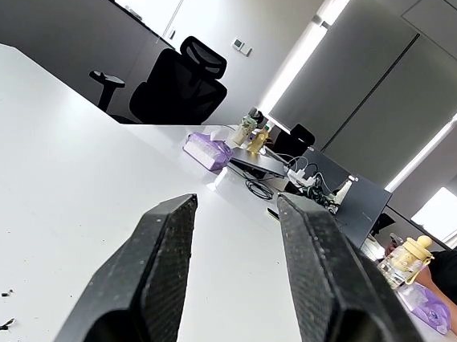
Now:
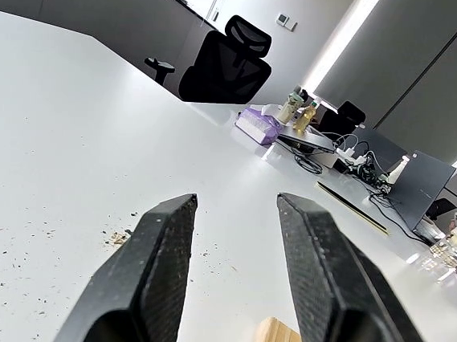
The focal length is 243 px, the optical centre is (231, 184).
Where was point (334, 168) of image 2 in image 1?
[286, 190]
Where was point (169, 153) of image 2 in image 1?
[86, 192]
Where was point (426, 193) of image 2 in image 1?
[367, 216]
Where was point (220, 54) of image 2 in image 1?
[175, 73]
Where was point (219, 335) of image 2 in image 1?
out of view
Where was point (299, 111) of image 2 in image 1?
[254, 132]
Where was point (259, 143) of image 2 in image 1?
[209, 169]
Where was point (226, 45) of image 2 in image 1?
[182, 64]
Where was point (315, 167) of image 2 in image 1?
[266, 192]
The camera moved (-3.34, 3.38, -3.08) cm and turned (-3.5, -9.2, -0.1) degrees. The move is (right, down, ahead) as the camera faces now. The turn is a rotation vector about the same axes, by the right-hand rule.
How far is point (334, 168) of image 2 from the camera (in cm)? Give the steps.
Match in image 1: (286, 190)
Lens distortion: small
With the camera's turn undone = (286, 190) rotated by (3.5, 9.2, 0.1) degrees = (329, 175)
Parallax in y = 175 − 168 = 7 px, too small to triangulate
Depth ≈ 101.5 cm
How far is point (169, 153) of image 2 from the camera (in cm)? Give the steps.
Match in image 1: (86, 192)
Lens distortion: small
With the camera's turn undone = (86, 192) rotated by (3.5, 9.2, 0.1) degrees = (135, 177)
Parallax in x = 135 − 169 = -34 px
Pixels from centre = 135 − 231 = -96 px
Depth = (focal length × move right − pixels from centre × move ahead) ÷ parallax = (243 × (-3.34) − (-96) × (-3.08)) ÷ (-34) = (-811.62 − 295.68) ÷ (-34) = -1107.3 ÷ (-34) = 32.6 cm
